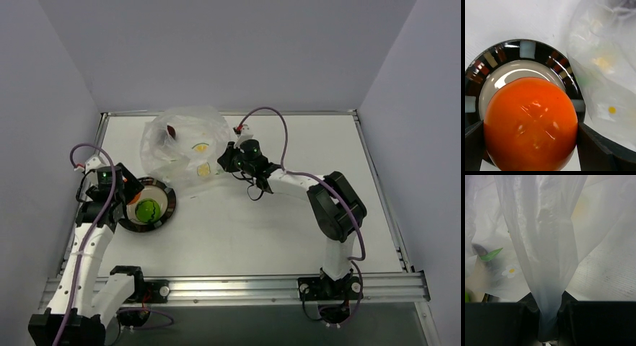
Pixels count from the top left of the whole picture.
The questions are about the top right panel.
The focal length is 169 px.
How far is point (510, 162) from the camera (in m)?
0.11
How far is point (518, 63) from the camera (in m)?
0.30
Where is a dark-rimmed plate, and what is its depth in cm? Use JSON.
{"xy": [466, 105], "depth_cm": 26.5}
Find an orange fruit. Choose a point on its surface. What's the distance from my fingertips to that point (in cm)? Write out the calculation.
Where the fingertips would meet: pixel (531, 125), depth ≈ 14.9 cm
Orange fruit: pixel (530, 131), depth ≈ 10.8 cm
Ahead = object depth - fingertip depth = 10.8 - 14.9 = -4.1 cm
Right of the fingertips ≈ 0.1 cm
Down from the fingertips ≈ -0.1 cm
Total distance = sqrt(ahead^2 + right^2 + down^2) = sqrt((-4.1)^2 + 0.1^2 + (-0.1)^2) = 4.1 cm
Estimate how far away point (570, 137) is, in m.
0.12
